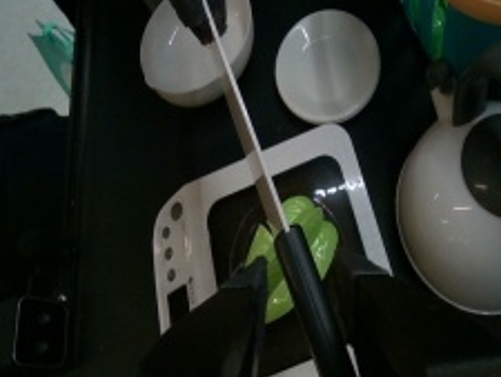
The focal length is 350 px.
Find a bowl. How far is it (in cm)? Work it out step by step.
Position in the image: (328, 68)
Opposite edges: (277, 66), (379, 66)
Size in the image = 379 - 277 = 102 px
Real size ≈ 10.2 cm
Distance = focal length × real size / size in the image = 350 × 10.2 / 102 = 35.0 cm
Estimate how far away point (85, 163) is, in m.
0.371
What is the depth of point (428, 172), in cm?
25.8
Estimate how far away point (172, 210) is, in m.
0.306
